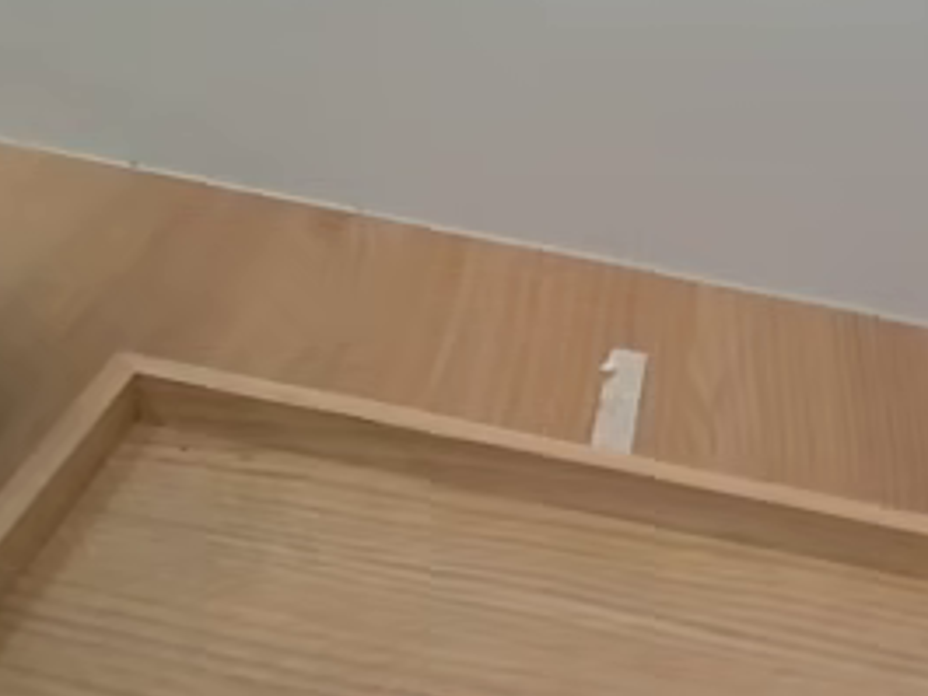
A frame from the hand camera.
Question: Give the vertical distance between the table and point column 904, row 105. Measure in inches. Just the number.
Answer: 3

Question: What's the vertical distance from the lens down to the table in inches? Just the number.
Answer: 9

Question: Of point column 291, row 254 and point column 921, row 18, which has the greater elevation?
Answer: point column 921, row 18

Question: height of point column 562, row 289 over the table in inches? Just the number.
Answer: 0

